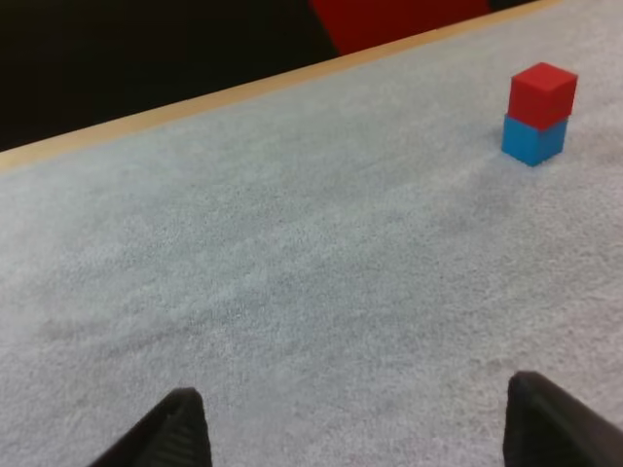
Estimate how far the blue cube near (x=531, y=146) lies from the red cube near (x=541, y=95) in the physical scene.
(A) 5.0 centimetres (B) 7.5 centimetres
A
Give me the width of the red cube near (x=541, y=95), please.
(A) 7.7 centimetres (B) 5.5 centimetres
B
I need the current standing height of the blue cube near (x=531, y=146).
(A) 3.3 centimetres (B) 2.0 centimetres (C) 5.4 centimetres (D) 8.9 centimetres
A
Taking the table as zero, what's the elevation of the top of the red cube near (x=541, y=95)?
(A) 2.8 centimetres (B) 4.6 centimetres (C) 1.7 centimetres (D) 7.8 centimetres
D
